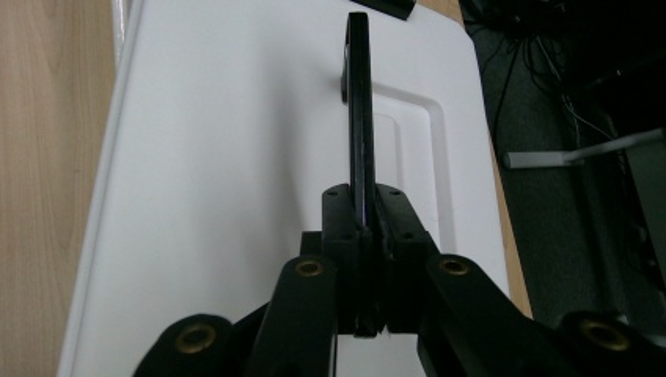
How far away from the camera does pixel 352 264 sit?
0.079 m

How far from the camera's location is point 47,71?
27.2 centimetres

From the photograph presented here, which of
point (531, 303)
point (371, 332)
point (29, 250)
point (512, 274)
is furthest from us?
point (531, 303)

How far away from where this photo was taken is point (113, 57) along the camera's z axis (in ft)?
0.957

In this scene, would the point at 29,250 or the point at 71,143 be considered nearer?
the point at 29,250

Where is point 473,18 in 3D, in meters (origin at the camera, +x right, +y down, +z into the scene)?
(0.578, -0.697, 1.389)

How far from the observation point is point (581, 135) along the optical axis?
1536mm

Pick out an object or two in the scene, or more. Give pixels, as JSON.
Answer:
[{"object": "white rectangular plastic lid", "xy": [236, 157]}]

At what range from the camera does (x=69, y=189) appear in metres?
0.265

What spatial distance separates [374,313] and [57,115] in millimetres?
307

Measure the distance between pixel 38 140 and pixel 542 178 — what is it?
1579 mm

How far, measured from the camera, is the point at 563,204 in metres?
1.427

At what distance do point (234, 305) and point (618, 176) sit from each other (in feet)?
6.667

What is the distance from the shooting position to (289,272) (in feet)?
0.231

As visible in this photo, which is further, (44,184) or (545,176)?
(545,176)

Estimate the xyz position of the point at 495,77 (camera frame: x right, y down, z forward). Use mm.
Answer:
(668, -453, 1392)

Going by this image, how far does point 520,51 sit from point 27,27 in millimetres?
1678

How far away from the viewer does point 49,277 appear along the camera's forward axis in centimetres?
25.2
